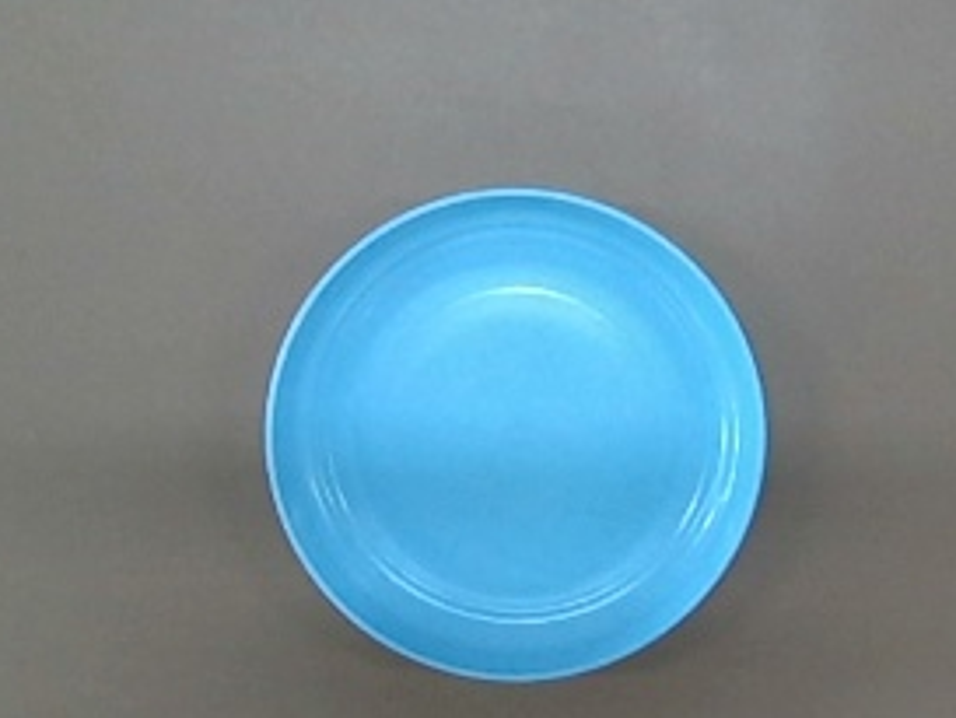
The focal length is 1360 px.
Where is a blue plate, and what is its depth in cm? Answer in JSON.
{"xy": [516, 429], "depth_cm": 55.1}
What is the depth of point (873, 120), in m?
0.548
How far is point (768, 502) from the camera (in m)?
0.565
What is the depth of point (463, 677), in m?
0.571
